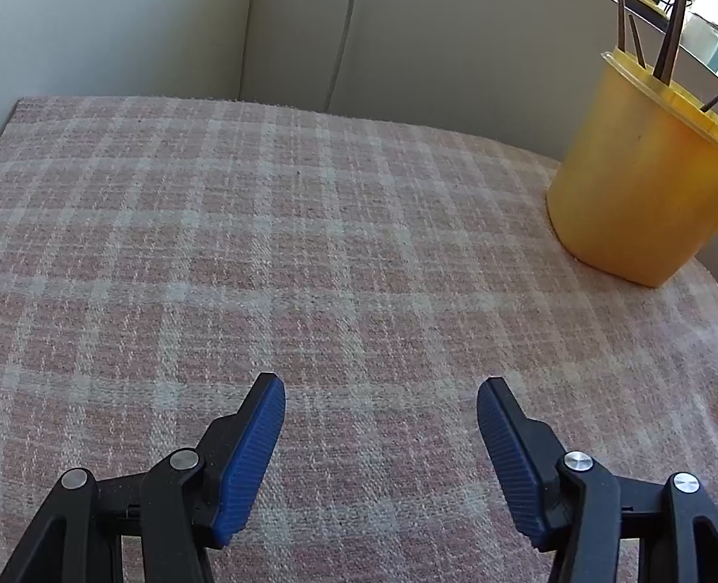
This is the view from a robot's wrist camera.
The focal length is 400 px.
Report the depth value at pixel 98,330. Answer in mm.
145 mm.
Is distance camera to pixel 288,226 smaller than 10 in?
Yes.
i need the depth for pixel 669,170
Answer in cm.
17.4 cm.
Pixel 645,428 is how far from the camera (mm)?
176 mm.
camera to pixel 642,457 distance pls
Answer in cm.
16.4 cm.
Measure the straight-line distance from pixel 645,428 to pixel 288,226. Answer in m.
0.237 m.
